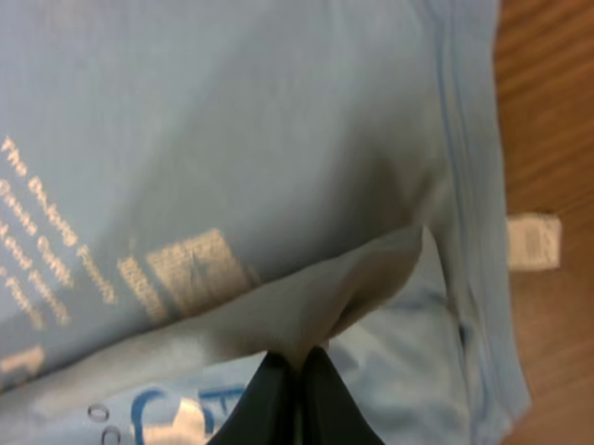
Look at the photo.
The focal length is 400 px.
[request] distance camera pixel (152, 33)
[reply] Close to 195 mm.
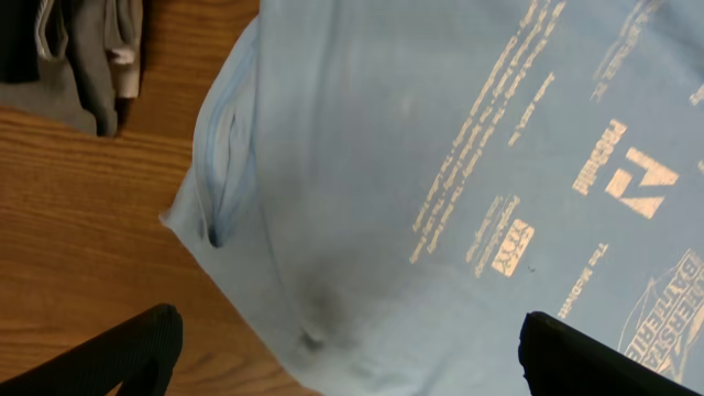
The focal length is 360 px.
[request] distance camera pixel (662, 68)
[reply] Close to 248 mm.
